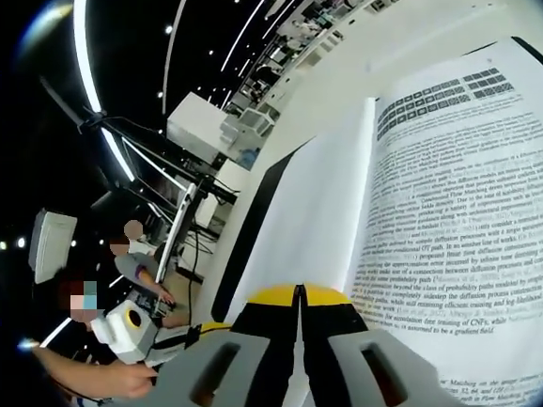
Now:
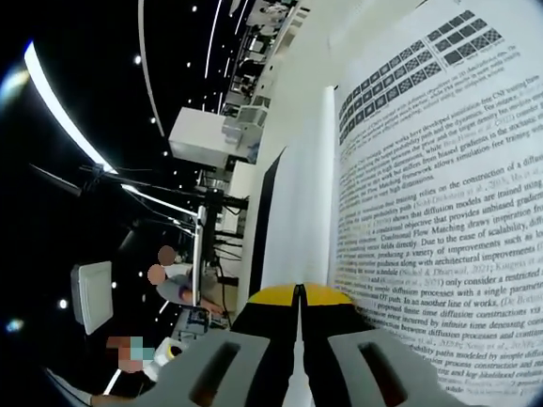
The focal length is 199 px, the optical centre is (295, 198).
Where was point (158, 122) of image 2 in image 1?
[163, 99]
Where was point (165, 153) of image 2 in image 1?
[160, 131]
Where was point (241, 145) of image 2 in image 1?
[234, 147]
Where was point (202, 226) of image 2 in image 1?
[189, 202]
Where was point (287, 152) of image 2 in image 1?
[305, 148]
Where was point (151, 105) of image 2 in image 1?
[163, 80]
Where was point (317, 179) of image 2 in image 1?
[349, 163]
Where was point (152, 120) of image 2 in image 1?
[159, 95]
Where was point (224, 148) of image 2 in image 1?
[217, 144]
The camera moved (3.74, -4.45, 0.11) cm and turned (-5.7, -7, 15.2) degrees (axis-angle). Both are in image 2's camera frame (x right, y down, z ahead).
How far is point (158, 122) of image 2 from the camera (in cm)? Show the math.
In image 1: (163, 99)
Lens distortion: too large to triangulate
Depth by eye ≈ 315.4 cm
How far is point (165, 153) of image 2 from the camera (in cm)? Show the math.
In image 1: (160, 131)
Lens distortion: too large to triangulate
Depth by eye ≈ 401.2 cm
